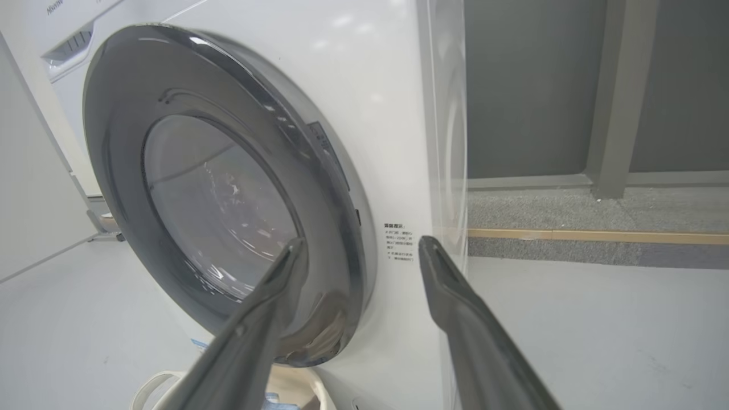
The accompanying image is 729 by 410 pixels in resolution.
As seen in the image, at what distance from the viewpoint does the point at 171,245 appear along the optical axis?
1.673 feet

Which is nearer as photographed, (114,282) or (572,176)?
(572,176)

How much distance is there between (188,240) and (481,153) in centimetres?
98.0

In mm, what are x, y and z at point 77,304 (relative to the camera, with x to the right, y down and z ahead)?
(-1285, 441, 1194)

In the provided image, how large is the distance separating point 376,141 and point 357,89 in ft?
0.164

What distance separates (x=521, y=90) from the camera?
91.9 cm

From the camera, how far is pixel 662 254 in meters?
0.768

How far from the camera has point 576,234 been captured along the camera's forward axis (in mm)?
837

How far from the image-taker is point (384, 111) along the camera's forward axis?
25.3 centimetres

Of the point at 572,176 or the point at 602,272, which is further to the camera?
the point at 572,176

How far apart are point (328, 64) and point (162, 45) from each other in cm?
16.7

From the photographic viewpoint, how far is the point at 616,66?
2.521 feet

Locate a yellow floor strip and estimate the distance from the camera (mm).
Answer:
(569, 234), 844 mm

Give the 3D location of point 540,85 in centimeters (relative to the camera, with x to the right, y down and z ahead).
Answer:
(58.0, -39.6, 89.7)

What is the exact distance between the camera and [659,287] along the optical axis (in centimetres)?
72.1

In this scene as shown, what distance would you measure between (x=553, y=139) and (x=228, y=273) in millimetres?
1076

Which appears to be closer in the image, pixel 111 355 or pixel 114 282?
pixel 111 355

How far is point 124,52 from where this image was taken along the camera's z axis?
29.0 centimetres
